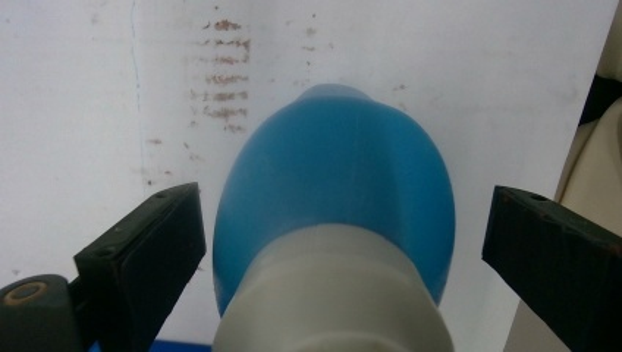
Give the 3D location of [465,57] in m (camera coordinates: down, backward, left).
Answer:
(-0.078, -0.209, -0.102)

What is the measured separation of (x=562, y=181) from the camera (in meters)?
0.353

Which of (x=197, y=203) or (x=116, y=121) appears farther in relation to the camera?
(x=116, y=121)

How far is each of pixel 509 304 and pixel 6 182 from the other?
40.3 cm

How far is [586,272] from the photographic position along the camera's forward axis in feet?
0.209

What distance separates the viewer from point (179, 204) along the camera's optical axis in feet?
0.274

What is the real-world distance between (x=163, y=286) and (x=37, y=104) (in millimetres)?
232

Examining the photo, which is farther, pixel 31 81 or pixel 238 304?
pixel 31 81

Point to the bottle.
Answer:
(333, 213)

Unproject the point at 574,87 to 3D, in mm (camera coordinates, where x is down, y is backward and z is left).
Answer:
(-59, -209, -174)

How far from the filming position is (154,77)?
8.60 inches

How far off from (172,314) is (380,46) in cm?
26.7

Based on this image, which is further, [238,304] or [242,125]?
[242,125]

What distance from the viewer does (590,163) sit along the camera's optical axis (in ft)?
1.145

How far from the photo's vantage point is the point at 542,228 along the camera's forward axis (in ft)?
0.243

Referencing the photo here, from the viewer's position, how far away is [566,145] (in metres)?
0.219

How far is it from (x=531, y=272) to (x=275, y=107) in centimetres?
18.0

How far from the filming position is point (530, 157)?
0.222 metres
